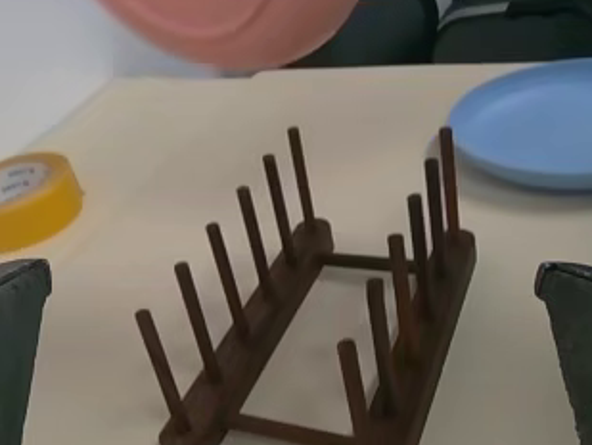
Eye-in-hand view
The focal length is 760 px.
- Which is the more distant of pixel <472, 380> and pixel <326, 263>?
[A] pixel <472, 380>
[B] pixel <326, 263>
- [B] pixel <326, 263>
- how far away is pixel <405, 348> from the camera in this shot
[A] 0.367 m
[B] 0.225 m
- [A] 0.367 m
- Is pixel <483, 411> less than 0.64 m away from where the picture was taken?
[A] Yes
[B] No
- [A] Yes
